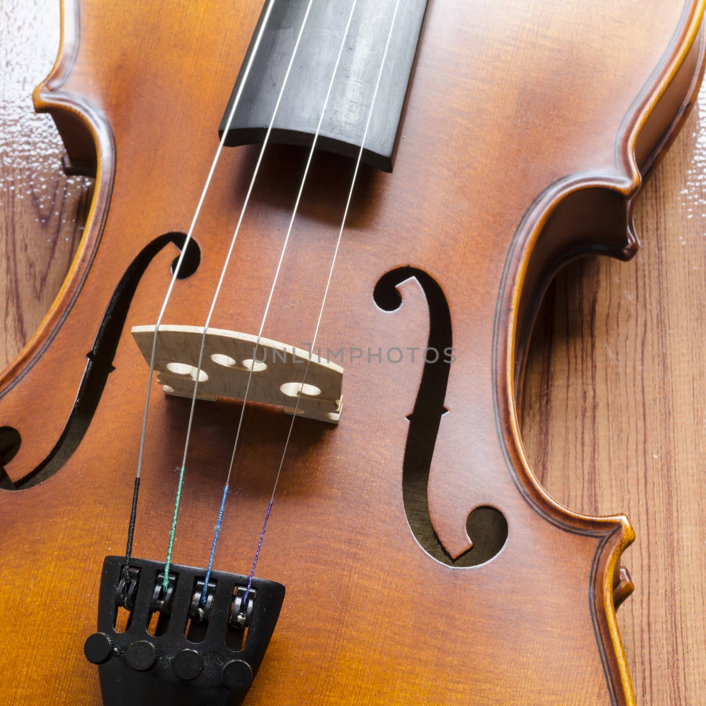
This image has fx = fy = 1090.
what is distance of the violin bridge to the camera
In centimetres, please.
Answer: approximately 23.4 cm
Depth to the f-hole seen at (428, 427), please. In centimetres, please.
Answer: approximately 25.7 cm
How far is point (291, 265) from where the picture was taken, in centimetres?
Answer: approximately 25.6 cm
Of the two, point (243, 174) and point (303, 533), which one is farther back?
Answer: point (243, 174)
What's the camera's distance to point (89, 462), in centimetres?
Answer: approximately 24.0 cm
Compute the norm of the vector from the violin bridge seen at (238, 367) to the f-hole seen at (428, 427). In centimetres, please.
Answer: approximately 5.1 cm
